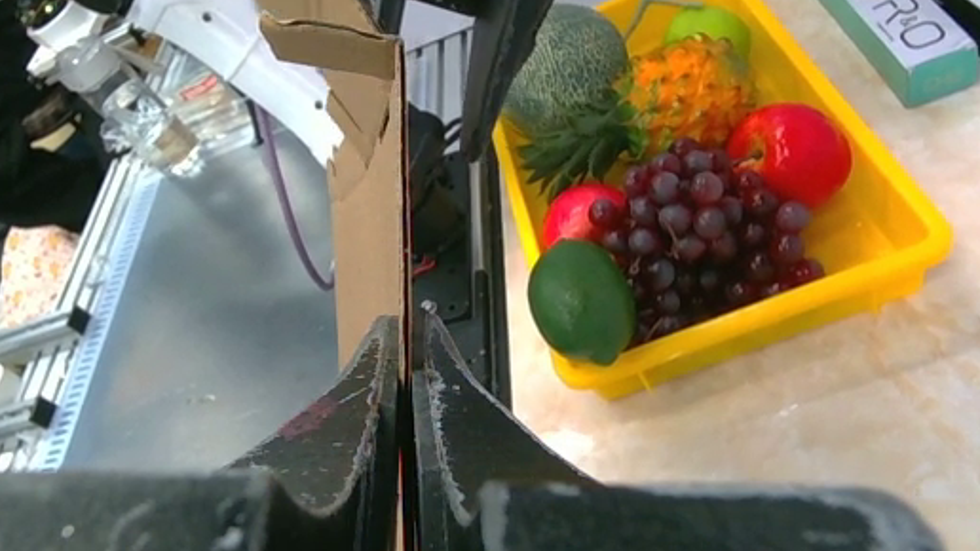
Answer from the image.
If the box @ (925, 56) had to be moved to sit on the centre marker, should it go right or left? left
Should a centred tool travel towards or away from the left side of the frame to grab the red apple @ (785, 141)? away from
Which way should I slide the picture under the crop box to centre the red apple, right or left? left
